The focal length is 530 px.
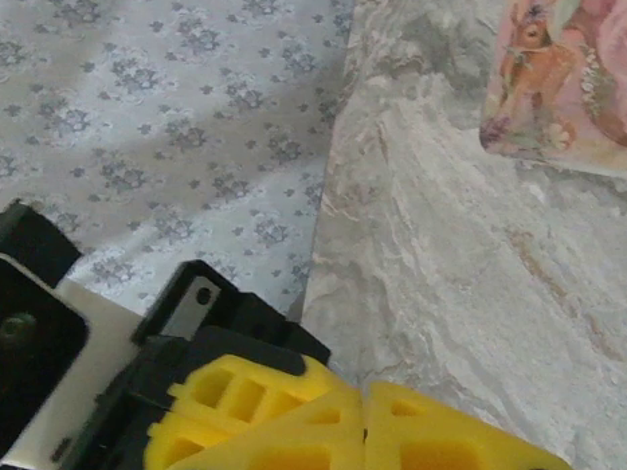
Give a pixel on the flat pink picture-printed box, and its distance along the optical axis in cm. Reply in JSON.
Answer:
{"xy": [626, 26], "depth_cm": 22.2}

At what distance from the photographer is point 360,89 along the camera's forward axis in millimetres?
593

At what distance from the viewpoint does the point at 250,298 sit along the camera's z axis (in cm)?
19.5

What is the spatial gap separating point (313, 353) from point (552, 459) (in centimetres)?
14.1

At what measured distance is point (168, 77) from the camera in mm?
618

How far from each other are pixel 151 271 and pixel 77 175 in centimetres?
14.4

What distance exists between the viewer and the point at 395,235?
1.705 feet

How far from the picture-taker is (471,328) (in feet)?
1.380

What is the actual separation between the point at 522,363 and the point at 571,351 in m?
0.044

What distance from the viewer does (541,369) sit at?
0.357 m

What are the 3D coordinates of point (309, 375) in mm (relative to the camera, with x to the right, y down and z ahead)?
(-1, 36, 137)

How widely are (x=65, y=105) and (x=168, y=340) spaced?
0.509 meters

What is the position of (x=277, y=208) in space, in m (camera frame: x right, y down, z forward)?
(-0.048, -0.036, 0.721)

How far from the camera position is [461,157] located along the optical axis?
1.440ft

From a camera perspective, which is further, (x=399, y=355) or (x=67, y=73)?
(x=67, y=73)

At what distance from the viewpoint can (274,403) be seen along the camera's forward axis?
0.137 m

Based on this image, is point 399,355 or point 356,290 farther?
point 356,290

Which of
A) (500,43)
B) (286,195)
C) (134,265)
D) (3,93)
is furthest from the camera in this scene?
(286,195)
